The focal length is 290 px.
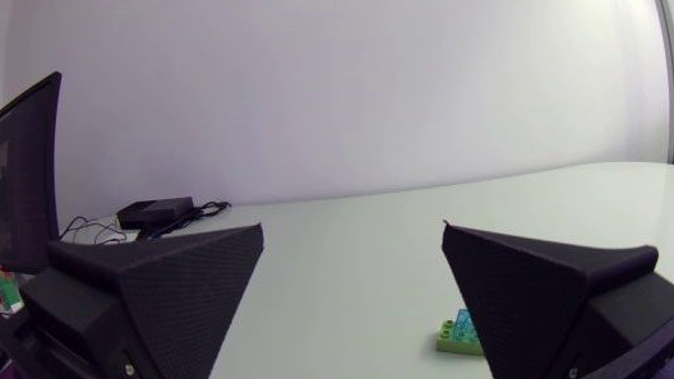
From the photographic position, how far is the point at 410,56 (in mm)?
678

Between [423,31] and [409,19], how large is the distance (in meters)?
0.048

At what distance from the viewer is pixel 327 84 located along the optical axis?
0.716 m

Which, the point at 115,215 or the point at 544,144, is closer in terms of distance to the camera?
the point at 544,144

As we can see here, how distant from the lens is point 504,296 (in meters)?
0.064

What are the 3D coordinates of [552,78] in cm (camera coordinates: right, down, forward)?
(65.6, -31.9, 65.6)

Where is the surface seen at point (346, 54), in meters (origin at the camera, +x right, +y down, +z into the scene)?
(0.023, -0.345, 0.686)

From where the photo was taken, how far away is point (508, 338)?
6.0 centimetres

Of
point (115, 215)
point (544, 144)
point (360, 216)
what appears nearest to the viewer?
point (360, 216)

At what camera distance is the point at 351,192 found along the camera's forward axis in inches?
31.73

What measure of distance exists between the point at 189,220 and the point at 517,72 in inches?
39.81

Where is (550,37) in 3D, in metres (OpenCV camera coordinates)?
(0.656, -0.445, 0.616)

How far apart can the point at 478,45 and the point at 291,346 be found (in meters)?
0.799

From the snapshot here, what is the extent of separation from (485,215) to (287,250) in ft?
1.324

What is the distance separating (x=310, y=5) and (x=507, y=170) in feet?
2.392

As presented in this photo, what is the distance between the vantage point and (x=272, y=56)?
69.6 centimetres

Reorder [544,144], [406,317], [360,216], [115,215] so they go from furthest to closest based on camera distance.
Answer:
[115,215]
[544,144]
[360,216]
[406,317]

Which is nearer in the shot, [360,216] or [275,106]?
[360,216]

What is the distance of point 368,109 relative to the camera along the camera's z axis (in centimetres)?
73.1

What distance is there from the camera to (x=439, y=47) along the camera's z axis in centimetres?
66.4

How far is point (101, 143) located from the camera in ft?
2.614

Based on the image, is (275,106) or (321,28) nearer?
(321,28)

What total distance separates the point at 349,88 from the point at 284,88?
17.3 cm
